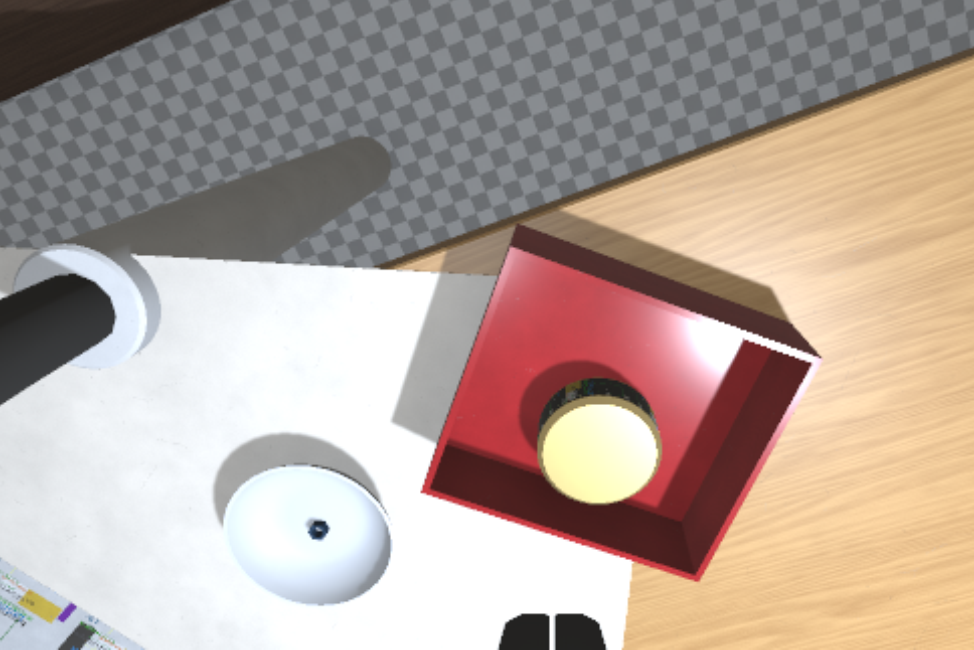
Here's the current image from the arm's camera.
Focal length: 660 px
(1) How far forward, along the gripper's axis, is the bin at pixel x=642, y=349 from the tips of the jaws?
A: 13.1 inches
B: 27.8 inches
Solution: A
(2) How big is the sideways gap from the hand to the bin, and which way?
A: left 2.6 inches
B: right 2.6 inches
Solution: B
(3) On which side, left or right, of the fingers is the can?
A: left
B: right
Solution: B
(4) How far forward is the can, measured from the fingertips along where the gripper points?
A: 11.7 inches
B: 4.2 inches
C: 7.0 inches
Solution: A
